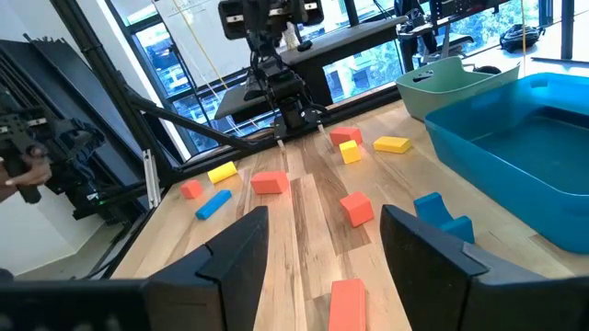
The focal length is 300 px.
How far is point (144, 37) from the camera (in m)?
3.089
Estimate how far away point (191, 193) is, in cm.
64.7
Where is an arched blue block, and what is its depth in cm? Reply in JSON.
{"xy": [444, 218], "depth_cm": 32.2}
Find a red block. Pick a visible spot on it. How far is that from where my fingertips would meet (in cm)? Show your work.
Where the fingertips would meet: at (328, 217), depth ≈ 10.9 cm
Red block: at (357, 207), depth ≈ 37.0 cm
Ahead = object depth − fingertip depth = 37.0 − 10.9 = 26.1 cm
Right of the fingertips ≈ 6.1 cm
Down from the fingertips ≈ 3.2 cm
Distance = √(ahead² + right² + down²) = √(26.1² + 6.1² + 3.2²) = 27.0 cm
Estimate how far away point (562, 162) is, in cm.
35.2
